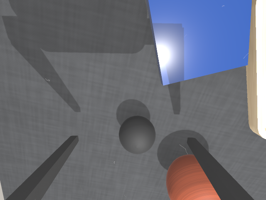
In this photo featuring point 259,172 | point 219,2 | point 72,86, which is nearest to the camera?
point 219,2

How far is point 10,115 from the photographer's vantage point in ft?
0.49

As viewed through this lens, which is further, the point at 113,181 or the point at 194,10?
the point at 113,181

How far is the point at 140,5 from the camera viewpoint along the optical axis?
0.11m

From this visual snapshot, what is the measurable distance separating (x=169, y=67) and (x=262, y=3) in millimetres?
85

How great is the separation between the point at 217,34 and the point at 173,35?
0.04 meters

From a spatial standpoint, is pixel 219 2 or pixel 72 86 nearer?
pixel 219 2

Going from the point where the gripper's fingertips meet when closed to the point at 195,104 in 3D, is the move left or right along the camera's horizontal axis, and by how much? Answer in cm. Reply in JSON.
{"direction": "right", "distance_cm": 7.3}

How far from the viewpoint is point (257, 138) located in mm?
153

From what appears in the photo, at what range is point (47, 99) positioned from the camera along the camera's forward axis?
14.0 centimetres

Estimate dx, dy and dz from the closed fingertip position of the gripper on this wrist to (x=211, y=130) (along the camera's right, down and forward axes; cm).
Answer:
(9.9, 0.0, 3.1)

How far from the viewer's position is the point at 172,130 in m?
0.15

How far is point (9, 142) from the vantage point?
162mm

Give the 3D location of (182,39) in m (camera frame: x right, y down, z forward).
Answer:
(0.045, -0.054, 0.108)

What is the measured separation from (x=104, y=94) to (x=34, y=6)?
10.2cm

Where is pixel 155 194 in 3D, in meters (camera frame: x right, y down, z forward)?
(0.037, 0.152, 0.192)

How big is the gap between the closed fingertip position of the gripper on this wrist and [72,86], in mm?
88

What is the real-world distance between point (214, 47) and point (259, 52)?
0.133 ft

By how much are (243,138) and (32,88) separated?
26.5 cm

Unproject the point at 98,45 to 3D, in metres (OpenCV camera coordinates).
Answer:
(-0.035, -0.054, 0.119)

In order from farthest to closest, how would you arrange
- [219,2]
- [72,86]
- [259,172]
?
[259,172] → [72,86] → [219,2]

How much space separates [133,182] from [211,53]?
199 mm

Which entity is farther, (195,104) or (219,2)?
(195,104)

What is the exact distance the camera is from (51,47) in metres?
0.12

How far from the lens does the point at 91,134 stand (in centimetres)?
15.5

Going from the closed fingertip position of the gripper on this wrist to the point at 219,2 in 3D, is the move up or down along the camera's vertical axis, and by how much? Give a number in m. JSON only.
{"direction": "up", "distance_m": 0.119}

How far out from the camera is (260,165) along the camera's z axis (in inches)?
6.62
